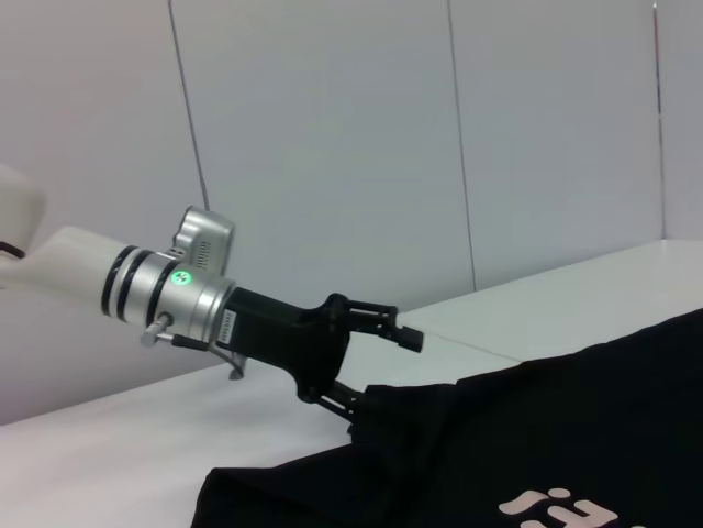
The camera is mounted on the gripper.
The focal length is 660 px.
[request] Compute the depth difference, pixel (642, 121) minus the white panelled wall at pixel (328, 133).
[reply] About 8.7 inches.
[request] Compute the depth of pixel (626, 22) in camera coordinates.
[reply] Around 42.4 inches.
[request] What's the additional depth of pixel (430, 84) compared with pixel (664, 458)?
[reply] Around 18.9 inches, I think.
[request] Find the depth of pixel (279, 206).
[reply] The camera is 35.0 inches from pixel (279, 206).
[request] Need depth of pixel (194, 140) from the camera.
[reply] Roughly 32.7 inches from the viewpoint.
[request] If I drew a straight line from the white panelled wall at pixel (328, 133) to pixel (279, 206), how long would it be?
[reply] It's about 4.7 inches.
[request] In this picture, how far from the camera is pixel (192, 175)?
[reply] 32.9 inches.
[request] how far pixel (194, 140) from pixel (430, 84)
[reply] The distance is about 13.5 inches.
